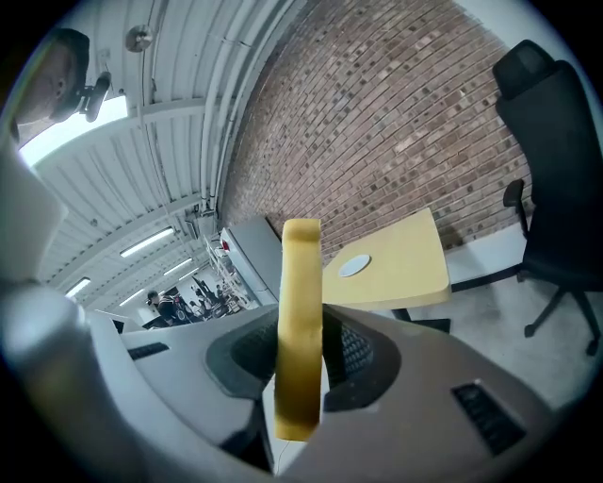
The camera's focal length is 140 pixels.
i need the depth for the spot at (x=349, y=178)
In metres, please. Just the number.
1.02
Distance of the spot at (x=197, y=184) from the lens? In metres, please. Just the number.
2.54
Give me the direct distance from the spot at (x=355, y=264) to the spot at (x=197, y=184). In metres, please. Just the number.
3.40
Tell me which of the spot at (x=315, y=326) and the spot at (x=355, y=264) sits nearer to the lens.
spot at (x=315, y=326)
Is the spot at (x=196, y=233) farther from the camera than the spot at (x=194, y=124)? (yes/no)
Yes
Distance of the spot at (x=184, y=201) from the lens? In metres, please. Just the number.
2.56
Straight-line distance, the spot at (x=315, y=326) to the spot at (x=349, y=178)? In metres, please. Just the number.
1.12
